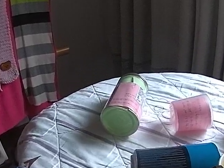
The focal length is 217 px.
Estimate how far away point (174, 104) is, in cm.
36.3
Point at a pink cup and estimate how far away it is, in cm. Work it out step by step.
Position in the image: (192, 116)
Edge pixels: (189, 97), (192, 130)
Apparent size = √((192 - 189)² + (130 - 97)²) = 33 px
Physical size ≈ 5.7 cm
Distance from the camera = focal length · physical size / apparent size = 217 · 5.7 / 33 = 37.5 cm
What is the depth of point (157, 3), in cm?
104.9
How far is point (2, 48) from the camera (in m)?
0.888
